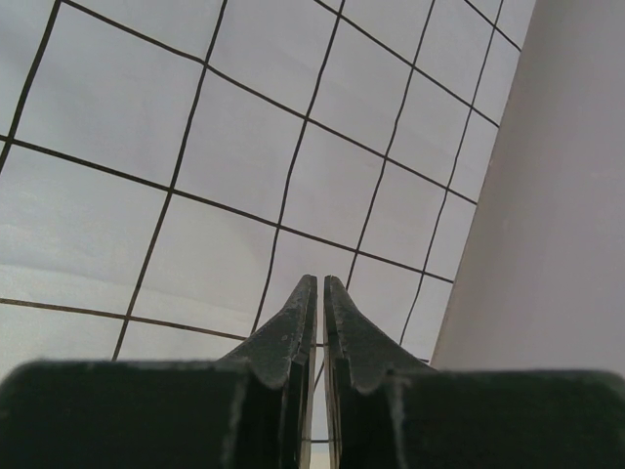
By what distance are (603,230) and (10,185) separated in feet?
1.448

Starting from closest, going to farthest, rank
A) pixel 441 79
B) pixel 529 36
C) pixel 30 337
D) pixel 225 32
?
1. pixel 30 337
2. pixel 225 32
3. pixel 441 79
4. pixel 529 36

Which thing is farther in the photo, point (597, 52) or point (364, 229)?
point (597, 52)

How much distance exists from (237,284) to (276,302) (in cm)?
3.5

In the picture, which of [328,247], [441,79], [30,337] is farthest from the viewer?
[441,79]

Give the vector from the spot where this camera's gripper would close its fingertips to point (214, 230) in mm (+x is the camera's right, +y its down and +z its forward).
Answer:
(-68, -20, 132)

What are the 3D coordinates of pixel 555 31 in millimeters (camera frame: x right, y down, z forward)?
(261, -218, 441)

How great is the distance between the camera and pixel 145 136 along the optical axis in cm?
25.1

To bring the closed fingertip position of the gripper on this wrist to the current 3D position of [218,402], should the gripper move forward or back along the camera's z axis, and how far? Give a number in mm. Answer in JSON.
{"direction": "back", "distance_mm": 118}

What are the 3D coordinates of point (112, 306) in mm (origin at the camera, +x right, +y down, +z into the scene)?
(-120, 43, 255)

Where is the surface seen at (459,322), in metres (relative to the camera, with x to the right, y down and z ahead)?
(0.157, 0.094, 0.444)

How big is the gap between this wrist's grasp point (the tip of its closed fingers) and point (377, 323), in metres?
0.234

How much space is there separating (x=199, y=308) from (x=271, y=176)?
102 mm

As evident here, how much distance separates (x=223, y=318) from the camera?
11.53 inches

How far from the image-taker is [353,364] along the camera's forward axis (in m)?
0.073

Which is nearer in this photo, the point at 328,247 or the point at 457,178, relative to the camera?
the point at 328,247

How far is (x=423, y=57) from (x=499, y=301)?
0.826 feet

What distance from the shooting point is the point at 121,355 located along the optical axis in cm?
26.2

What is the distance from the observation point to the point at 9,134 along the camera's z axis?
0.218m

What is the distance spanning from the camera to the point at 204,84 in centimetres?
26.4

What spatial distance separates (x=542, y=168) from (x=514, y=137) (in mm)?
47

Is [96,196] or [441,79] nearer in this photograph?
[96,196]

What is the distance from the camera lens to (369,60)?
12.80 inches

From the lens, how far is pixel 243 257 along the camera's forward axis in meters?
0.295

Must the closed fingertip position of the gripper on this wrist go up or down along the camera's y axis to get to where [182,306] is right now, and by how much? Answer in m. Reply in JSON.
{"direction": "down", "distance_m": 0.030}

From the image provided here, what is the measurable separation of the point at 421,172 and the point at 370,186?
0.190 ft

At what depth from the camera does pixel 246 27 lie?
0.273 m
